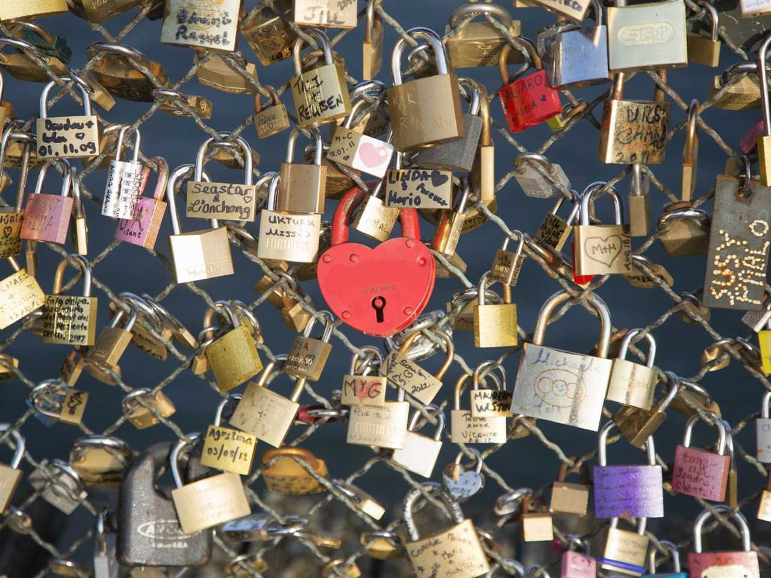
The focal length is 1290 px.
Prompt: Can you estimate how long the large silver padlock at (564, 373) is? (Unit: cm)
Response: I'd guess 8.4 centimetres.

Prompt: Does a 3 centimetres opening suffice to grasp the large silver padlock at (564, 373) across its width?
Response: no

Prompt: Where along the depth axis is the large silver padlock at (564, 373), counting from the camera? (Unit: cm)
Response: I'd say 80.7 centimetres.

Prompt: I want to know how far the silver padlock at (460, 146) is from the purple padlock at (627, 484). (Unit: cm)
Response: Just about 25.4 centimetres.

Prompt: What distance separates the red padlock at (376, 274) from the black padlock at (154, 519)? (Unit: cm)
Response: Around 23.0 centimetres, point to point.

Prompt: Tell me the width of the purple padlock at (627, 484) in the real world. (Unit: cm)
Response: My estimate is 5.0 centimetres.

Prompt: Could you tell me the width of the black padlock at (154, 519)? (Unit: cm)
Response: About 6.1 centimetres across.

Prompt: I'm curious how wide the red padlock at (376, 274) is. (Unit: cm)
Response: Looks like 7.3 centimetres.

